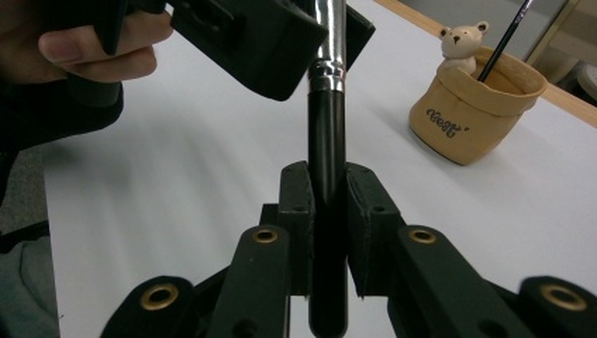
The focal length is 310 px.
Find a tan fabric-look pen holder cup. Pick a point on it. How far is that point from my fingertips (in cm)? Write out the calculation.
Where the fingertips would meet: pixel (321, 186), depth: about 11.2 cm
Tan fabric-look pen holder cup: pixel (466, 111), depth: about 24.3 cm
Forward = object depth - fingertip depth = 24.3 - 11.2 = 13.1 cm
Right of the fingertips: about 12.6 cm
Down from the fingertips: about -5.2 cm
Straight-line distance = sqrt(forward^2 + right^2 + down^2) = sqrt(13.1^2 + 12.6^2 + (-5.2)^2) = 18.9 cm
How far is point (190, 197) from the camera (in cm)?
22.8
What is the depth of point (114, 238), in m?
0.202
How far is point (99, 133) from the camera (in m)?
0.264
